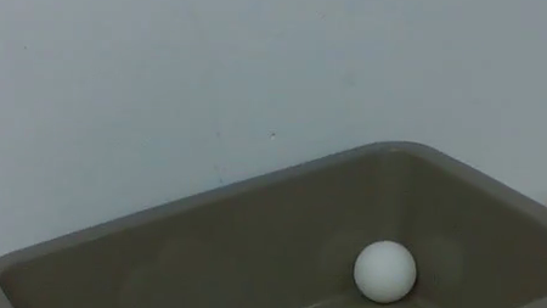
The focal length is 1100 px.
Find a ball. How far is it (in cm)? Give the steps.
Position in the image: (385, 263)
Opposite edges: (354, 272), (416, 272)
Size in pixels = 416 − 354 = 62 px
Physical size ≈ 3.9 cm
Depth = focal length × physical size / size in pixels = 1100 × 3.9 / 62 = 69.2 cm
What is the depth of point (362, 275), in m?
0.70
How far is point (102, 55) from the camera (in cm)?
61.5
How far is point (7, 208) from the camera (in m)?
0.63
